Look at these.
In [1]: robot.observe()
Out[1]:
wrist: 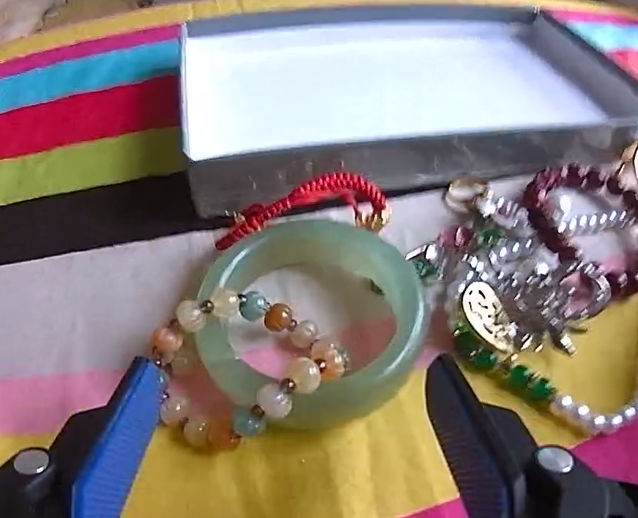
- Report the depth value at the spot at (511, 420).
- Estimated at 8.7 centimetres.
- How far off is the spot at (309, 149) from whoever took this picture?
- It's 19.7 centimetres away.
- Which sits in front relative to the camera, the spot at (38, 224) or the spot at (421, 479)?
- The spot at (421, 479) is nearer the lens.
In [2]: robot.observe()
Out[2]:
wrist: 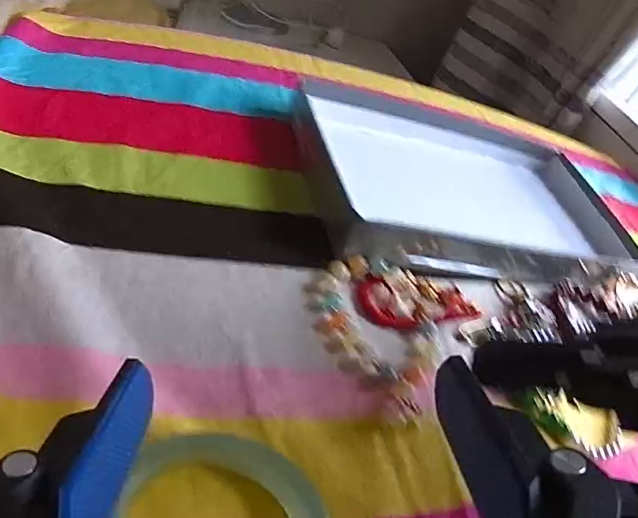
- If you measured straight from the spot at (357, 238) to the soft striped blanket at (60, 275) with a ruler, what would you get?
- About 15.0 centimetres apart.
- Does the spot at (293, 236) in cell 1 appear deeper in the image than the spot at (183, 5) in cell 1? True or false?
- false
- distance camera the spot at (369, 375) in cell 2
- The depth is 22.4 centimetres.
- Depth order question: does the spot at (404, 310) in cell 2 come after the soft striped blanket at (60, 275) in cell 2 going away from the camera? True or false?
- true
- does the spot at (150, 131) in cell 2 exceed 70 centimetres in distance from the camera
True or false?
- false
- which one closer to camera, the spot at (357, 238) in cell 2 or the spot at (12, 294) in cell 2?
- Going with the spot at (12, 294) in cell 2.
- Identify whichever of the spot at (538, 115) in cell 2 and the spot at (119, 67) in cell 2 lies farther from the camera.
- The spot at (538, 115) in cell 2 is further away.
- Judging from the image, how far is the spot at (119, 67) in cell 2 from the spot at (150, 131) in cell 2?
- They're about 10.0 centimetres apart.
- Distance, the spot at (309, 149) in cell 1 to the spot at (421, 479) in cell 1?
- Roughly 13.3 centimetres in a straight line.
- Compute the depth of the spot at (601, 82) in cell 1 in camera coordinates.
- It's 29.5 centimetres away.
